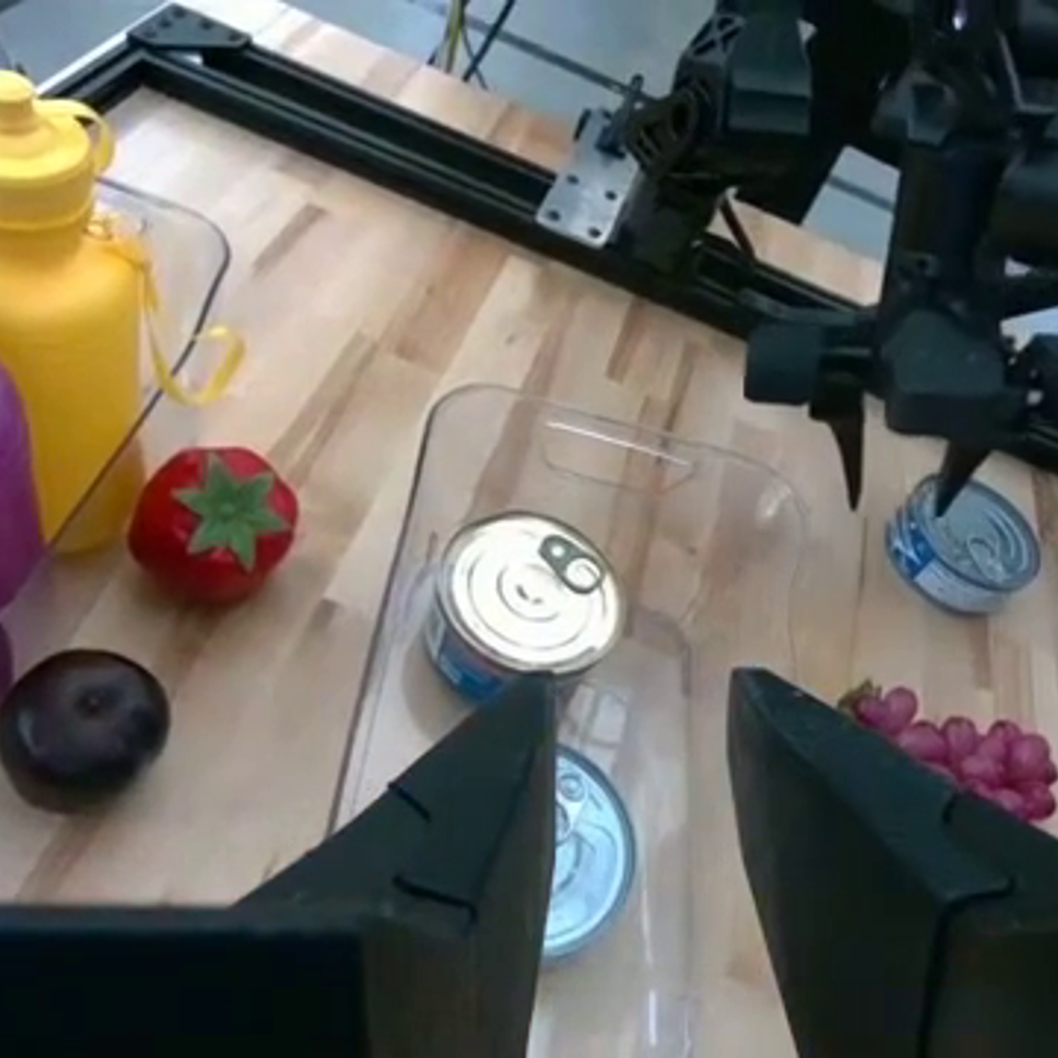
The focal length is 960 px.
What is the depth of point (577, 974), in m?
0.370
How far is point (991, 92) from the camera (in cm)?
40.8
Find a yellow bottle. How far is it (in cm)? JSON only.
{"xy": [48, 277], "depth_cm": 31.6}
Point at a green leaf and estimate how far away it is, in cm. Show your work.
Location: (224, 501)
Edge pixels: (174, 494), (282, 531)
Span in the image = √((282 − 174)² + (531 − 494)²) = 114 px
Actual span ≈ 4.4 cm
Distance from the camera = focal length × actual span ÷ span in the image = 960 × 4.4 ÷ 114 = 37.1 cm
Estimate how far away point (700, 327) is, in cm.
66.1
